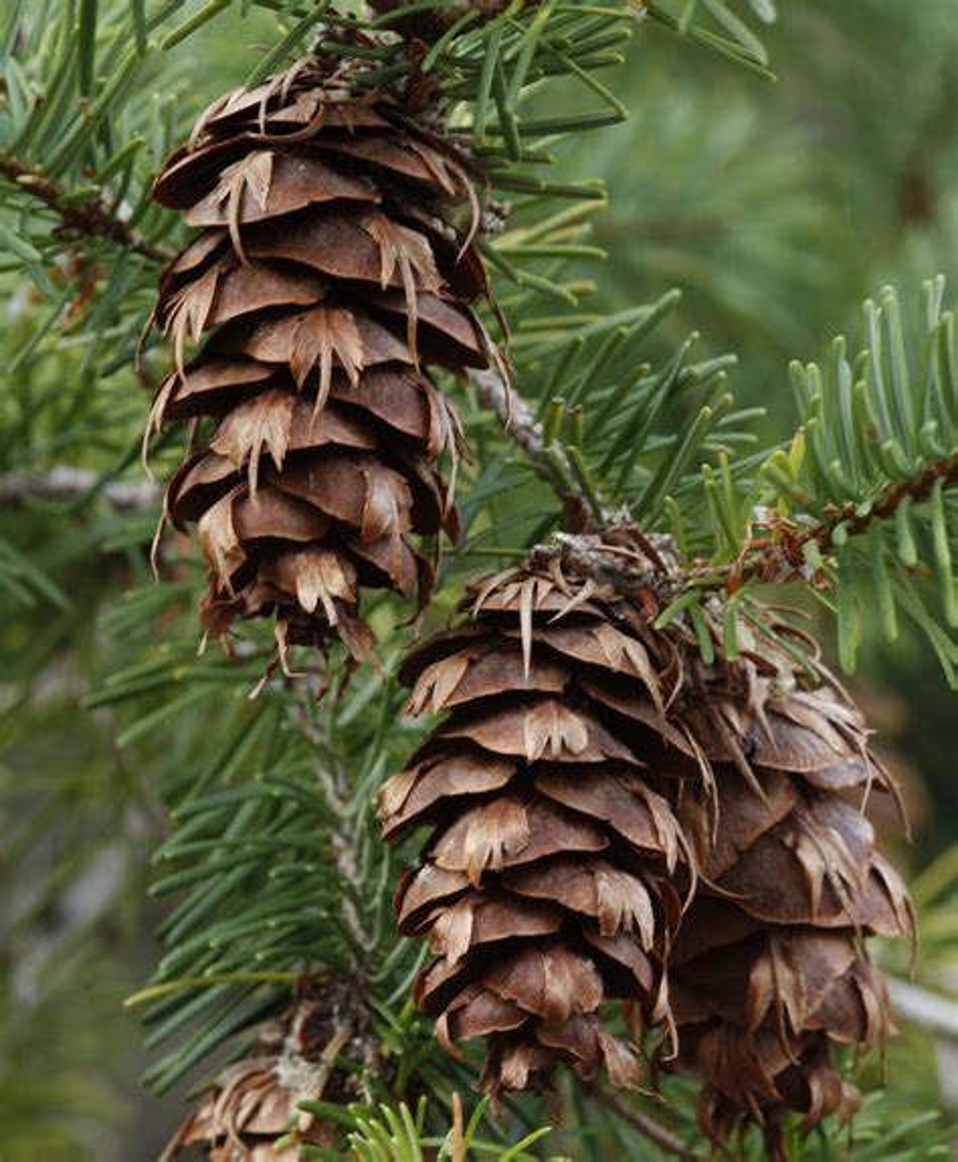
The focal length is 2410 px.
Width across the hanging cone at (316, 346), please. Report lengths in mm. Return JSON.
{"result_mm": 37}
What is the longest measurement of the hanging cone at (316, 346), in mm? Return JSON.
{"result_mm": 67}
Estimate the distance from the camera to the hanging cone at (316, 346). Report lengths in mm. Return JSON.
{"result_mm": 277}
